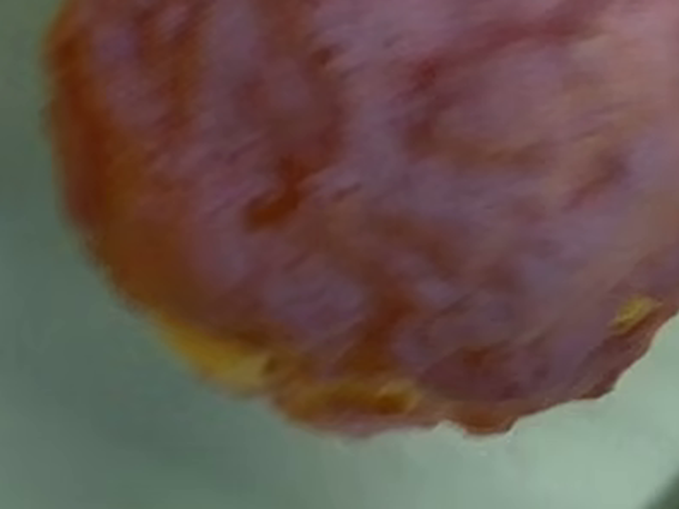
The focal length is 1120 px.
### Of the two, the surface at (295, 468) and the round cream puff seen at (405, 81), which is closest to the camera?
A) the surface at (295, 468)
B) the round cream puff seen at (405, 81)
B

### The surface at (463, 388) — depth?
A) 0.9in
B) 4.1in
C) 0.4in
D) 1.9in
B

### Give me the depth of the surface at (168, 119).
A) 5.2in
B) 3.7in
B

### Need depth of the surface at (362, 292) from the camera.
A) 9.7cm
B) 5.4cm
A

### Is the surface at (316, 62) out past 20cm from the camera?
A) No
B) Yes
A

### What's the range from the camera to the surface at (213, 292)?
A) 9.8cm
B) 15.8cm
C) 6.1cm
A

